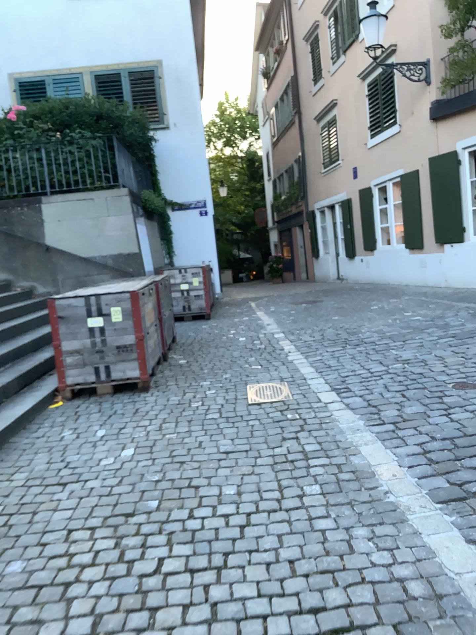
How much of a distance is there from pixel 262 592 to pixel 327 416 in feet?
6.23

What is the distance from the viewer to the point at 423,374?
4375 mm

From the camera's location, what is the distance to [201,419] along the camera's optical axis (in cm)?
396

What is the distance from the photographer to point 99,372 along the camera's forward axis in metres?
4.83

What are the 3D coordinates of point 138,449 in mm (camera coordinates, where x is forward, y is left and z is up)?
(3479, 641, -904)

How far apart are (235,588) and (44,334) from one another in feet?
11.5

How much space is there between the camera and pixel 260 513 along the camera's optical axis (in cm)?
255

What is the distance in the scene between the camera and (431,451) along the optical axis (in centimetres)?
296

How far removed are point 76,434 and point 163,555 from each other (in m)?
1.83

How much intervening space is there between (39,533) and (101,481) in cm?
54

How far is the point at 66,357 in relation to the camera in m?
4.83

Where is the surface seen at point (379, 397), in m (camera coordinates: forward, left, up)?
(4.02, -1.08, -0.65)

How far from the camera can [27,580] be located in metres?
2.19

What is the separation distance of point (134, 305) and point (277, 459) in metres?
2.27

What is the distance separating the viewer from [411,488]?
262 cm

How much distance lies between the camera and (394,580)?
197 centimetres

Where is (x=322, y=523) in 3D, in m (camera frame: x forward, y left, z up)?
(2.41, -0.39, -0.96)

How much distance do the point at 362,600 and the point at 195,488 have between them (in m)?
1.18
